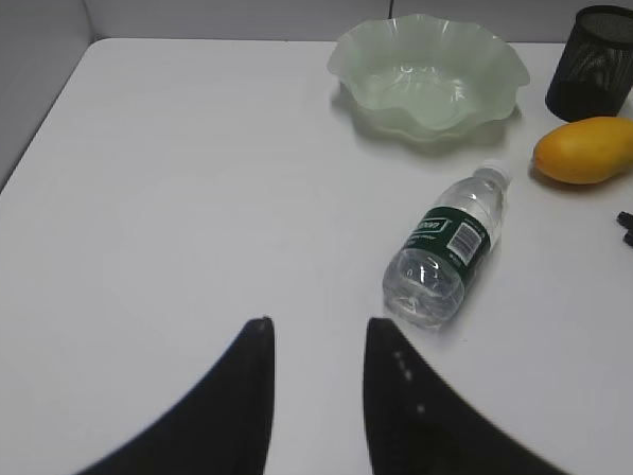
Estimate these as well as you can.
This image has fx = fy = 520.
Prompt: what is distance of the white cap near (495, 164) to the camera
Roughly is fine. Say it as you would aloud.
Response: Forty-nine centimetres.

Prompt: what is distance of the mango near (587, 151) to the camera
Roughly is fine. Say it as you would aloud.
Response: Forty-eight centimetres.

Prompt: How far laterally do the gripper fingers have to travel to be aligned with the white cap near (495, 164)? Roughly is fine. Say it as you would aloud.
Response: Seventeen centimetres to the right.

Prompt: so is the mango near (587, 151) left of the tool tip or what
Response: No.

